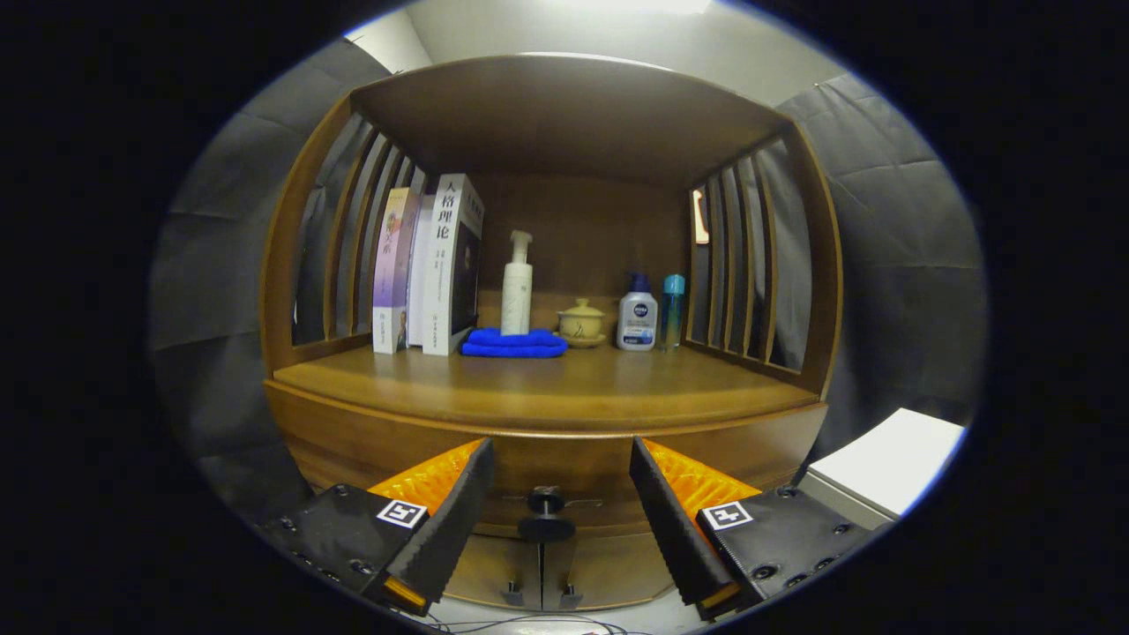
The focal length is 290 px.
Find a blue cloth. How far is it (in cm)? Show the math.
Pixel: (488, 345)
Opposite edges: (466, 342), (566, 344)
Span in the image = √((566 - 466)² + (344 - 342)²) = 100 px
Real span ≈ 12.7 cm
Depth = focal length · real span / span in the image = 290 · 12.7 / 100 = 36.8 cm
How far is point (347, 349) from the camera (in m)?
0.28
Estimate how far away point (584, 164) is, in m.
0.44
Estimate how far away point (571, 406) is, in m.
0.21
